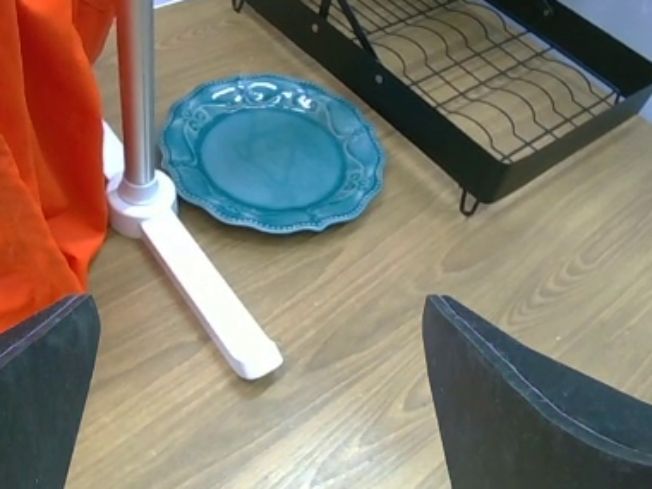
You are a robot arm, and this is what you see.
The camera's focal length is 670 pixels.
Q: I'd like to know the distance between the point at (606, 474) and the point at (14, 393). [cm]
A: My estimate is 8.4 cm.
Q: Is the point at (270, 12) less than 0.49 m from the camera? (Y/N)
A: N
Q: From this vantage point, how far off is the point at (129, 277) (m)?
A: The depth is 0.517 m.
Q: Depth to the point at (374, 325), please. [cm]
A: Its depth is about 53.3 cm.
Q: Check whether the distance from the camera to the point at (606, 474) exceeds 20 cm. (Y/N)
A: N
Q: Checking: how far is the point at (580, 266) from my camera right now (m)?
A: It's roughly 0.615 m from the lens.
